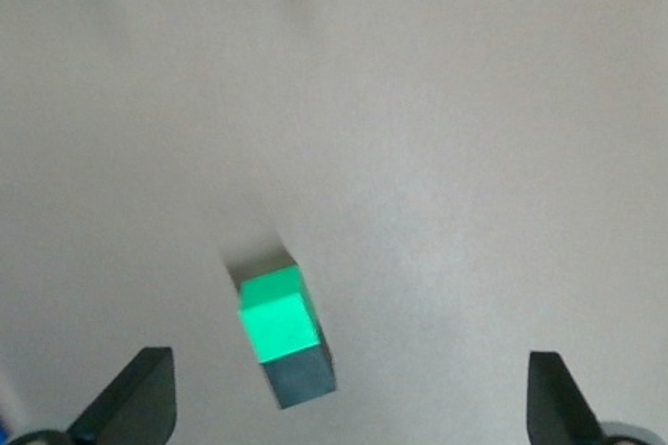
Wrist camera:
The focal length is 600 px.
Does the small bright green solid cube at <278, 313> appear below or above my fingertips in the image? Above.
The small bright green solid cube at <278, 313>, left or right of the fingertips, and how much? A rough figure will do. 2 in to the left.
